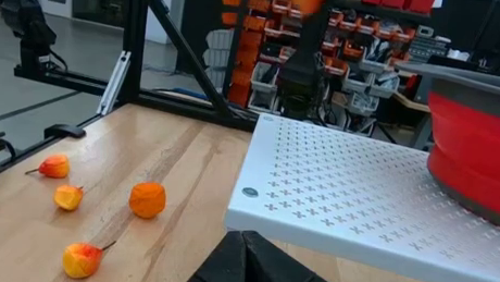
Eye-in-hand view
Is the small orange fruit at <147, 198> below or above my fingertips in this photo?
above

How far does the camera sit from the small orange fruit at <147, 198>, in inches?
15.4

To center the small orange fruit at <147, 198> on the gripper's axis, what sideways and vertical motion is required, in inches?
left: 3.0 / down: 3.8

